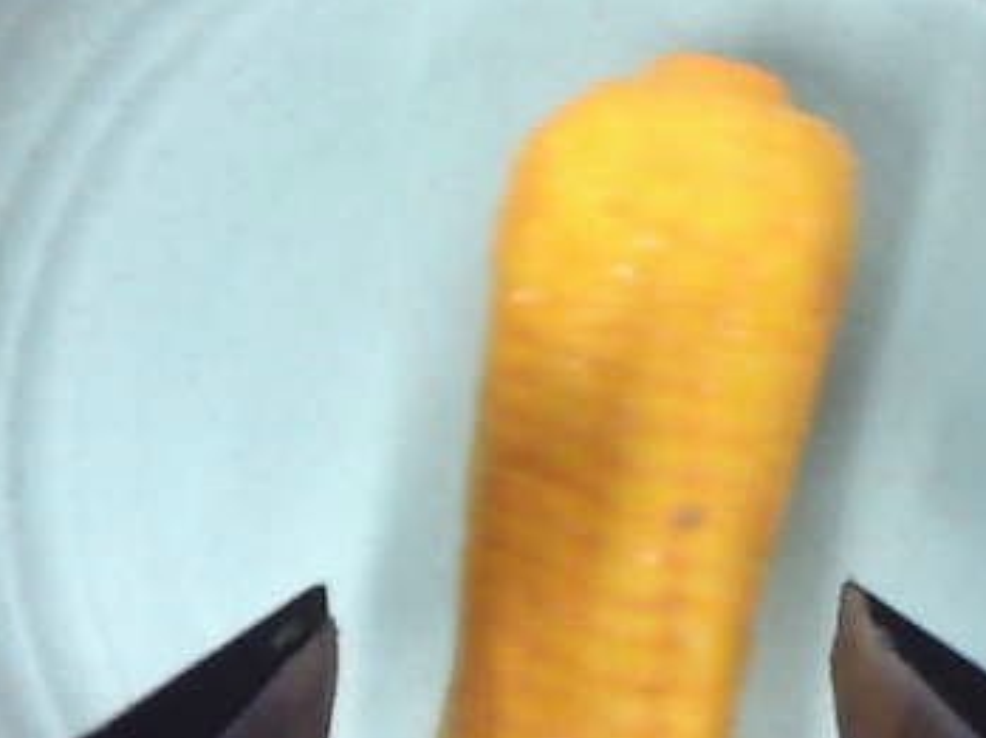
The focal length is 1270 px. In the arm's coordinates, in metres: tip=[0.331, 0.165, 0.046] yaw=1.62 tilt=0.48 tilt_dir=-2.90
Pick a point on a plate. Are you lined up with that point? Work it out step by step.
Plate: pixel (1, 264)
Spot straight below the gripper: (586, 618)
Offset right in the image ≈ -0.079 m
Offset up in the image ≈ 0.042 m
Image right, in the arm's axes = (cos(yaw), sin(yaw)) = (cos(1.62), sin(1.62)) = (-0.049, 0.999)
Image up, in the arm's axes = (-sin(yaw), cos(yaw)) = (-0.999, -0.049)
Move = offset right × image right + offset up × image up = -0.079 × (-0.049, 0.999) + 0.042 × (-0.999, -0.049) = (-0.038, -0.081) m
Goal = tip + move = (0.331, 0.165) + (-0.038, -0.081) = (0.293, 0.084) m
Distance to move = √((-0.038)² + (-0.081)²) = 0.089 m
Lined up (within 0.02 m)? 0.089 ≥ 0.02, so no
